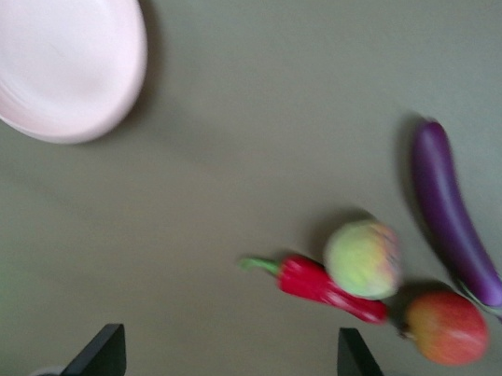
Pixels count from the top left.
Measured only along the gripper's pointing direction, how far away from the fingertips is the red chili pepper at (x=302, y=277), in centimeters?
Approximately 22.7 centimeters.

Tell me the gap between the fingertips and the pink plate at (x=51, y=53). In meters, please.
Approximately 0.350 meters.

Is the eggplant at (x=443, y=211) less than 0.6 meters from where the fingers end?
Yes.

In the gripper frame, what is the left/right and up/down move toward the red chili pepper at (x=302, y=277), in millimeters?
Right 62 millimeters, down 30 millimeters.

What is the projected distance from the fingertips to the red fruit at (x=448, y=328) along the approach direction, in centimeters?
Approximately 19.7 centimeters.

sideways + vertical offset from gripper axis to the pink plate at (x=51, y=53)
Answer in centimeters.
Left 19.3 centimeters, up 20.2 centimeters.

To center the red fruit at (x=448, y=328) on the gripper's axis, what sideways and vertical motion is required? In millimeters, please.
Right 207 millimeters, down 75 millimeters.

